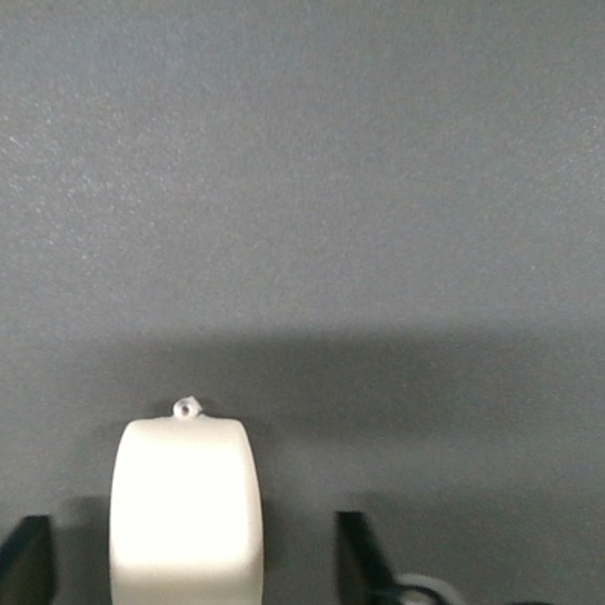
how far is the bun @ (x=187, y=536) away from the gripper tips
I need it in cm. 3.6
